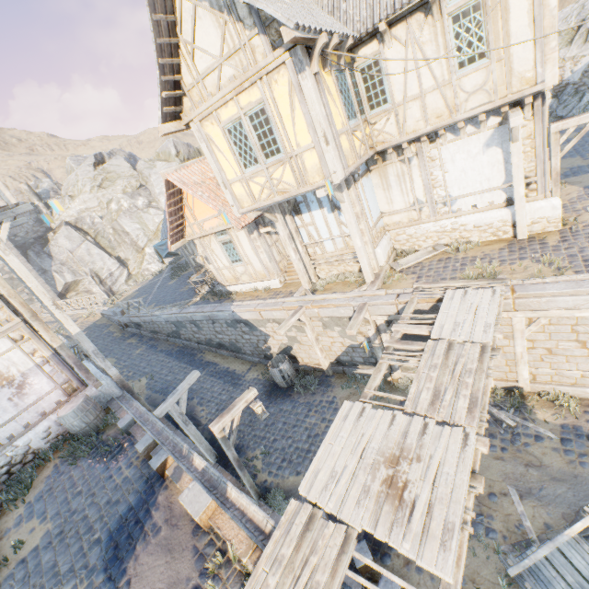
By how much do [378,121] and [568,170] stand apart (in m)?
9.21

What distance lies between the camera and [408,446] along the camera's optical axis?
496 centimetres

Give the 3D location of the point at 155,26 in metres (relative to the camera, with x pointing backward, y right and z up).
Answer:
(-6.92, -3.28, 6.31)

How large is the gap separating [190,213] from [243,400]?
9.34 m

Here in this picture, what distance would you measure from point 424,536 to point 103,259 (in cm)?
4637

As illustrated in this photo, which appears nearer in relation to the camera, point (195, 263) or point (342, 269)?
point (342, 269)

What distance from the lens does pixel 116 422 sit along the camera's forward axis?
31.4 ft

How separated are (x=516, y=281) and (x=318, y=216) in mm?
6480

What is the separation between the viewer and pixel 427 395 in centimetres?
564

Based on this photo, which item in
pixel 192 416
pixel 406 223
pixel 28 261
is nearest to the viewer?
pixel 406 223

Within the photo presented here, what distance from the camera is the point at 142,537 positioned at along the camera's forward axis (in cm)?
578

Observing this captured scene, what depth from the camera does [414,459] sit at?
4742 mm

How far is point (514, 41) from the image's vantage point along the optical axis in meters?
7.02

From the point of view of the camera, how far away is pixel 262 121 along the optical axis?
782 cm

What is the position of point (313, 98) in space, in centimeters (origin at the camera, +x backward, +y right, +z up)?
(-693, 44, 460)

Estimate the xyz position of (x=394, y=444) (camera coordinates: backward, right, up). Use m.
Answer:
(-5.09, 1.73, -2.59)

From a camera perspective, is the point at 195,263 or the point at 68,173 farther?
the point at 68,173

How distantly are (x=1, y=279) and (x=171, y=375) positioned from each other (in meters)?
8.78

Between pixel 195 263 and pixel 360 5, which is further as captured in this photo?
pixel 195 263

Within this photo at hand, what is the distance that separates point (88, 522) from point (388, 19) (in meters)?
14.1

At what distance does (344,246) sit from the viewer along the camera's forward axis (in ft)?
37.0

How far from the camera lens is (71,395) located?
10109mm

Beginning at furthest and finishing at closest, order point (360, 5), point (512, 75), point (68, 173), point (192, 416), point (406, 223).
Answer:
point (68, 173)
point (192, 416)
point (406, 223)
point (360, 5)
point (512, 75)
